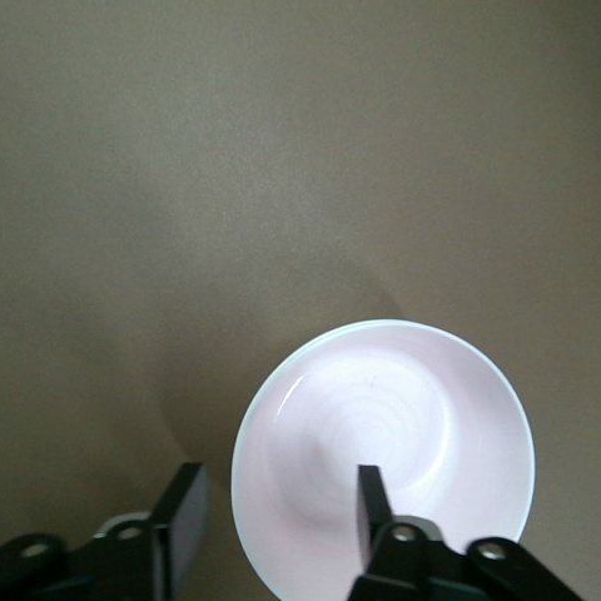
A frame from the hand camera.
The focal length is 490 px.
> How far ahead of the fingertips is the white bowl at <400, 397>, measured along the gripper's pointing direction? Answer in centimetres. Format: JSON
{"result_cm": 5.7}
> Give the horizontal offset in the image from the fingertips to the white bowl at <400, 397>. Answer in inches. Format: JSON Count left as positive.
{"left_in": -2.0}
